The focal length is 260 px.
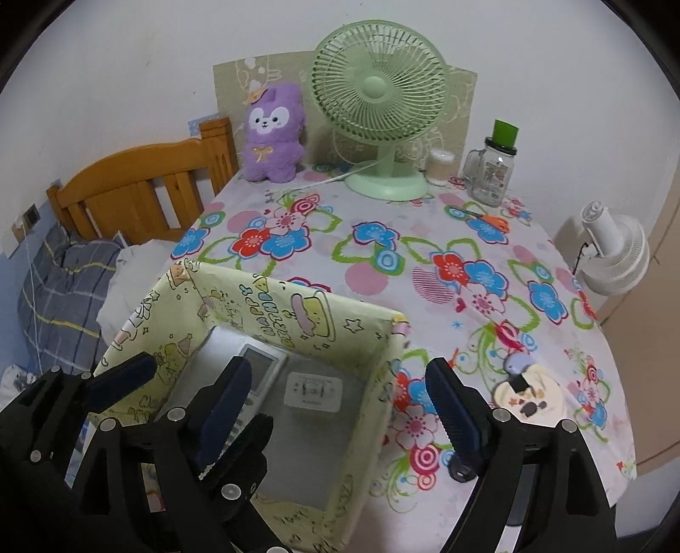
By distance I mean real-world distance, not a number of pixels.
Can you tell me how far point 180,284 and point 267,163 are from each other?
372 mm

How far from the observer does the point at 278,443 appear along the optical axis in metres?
0.186

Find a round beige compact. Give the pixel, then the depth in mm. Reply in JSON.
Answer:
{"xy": [531, 397], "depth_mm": 189}

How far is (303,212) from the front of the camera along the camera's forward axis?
16.62 inches

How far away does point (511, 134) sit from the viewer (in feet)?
1.160

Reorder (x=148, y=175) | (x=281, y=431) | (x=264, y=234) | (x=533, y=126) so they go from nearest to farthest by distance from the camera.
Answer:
(x=281, y=431) → (x=264, y=234) → (x=533, y=126) → (x=148, y=175)

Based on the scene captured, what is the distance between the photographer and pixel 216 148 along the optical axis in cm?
50.2

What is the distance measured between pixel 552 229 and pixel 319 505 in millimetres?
935

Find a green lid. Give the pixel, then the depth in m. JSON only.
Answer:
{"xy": [505, 133], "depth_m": 0.358}

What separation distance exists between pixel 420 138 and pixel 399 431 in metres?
0.588

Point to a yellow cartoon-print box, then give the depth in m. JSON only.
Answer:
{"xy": [297, 310], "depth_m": 0.191}

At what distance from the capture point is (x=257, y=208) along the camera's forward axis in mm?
437

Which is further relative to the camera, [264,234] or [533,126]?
[533,126]

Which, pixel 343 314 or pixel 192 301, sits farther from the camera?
pixel 192 301

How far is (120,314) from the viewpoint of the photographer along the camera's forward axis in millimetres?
350

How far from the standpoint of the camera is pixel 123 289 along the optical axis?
1.274ft

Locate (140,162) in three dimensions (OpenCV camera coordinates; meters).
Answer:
(-0.551, -0.358, 0.507)

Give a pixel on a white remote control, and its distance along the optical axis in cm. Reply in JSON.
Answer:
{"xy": [259, 365], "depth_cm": 21.4}

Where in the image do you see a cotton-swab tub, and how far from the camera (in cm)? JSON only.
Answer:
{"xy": [442, 166], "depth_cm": 48.8}

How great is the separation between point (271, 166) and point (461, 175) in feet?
1.495

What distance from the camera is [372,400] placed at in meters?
0.137

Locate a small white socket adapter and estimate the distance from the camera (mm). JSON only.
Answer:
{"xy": [313, 391], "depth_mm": 176}

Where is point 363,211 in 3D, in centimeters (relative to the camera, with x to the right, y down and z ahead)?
(4.3, -13.5, 42.7)
